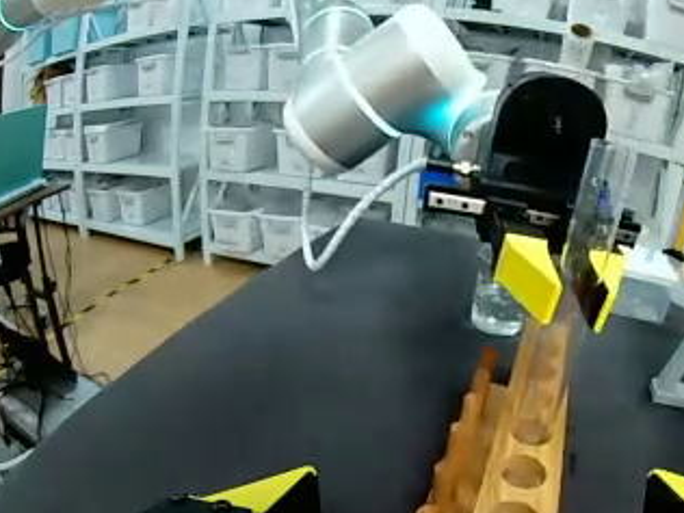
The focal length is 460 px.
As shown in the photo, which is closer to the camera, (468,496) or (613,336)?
(468,496)

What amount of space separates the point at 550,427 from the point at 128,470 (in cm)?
28.8

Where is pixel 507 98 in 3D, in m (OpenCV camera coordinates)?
(0.091, -0.096, 0.247)

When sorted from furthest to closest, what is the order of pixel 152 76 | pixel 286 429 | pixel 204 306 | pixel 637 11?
pixel 152 76, pixel 204 306, pixel 637 11, pixel 286 429

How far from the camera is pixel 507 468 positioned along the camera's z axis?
0.18 meters

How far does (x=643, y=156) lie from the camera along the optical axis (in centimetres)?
188.7

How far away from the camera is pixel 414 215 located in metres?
2.00

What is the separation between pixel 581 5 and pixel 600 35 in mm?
162

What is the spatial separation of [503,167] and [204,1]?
2.69m

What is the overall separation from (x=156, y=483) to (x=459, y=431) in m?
0.22

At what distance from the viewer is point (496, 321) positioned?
1.496 ft

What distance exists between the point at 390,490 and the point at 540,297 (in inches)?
6.86

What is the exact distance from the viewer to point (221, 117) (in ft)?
9.19

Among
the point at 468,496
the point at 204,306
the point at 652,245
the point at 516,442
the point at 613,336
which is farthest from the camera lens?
the point at 204,306

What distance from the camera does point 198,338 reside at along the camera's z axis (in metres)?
0.45

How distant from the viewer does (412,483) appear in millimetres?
275

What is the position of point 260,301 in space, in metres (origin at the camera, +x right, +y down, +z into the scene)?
(-0.096, 0.050, 0.530)

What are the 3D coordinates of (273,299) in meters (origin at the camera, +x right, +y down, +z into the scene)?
(-0.081, 0.048, 0.536)

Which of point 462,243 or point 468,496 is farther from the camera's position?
point 462,243

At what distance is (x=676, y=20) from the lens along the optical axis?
1268 millimetres

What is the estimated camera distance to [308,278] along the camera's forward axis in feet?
1.94

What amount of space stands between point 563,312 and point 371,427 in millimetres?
204

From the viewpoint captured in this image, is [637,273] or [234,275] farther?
[234,275]
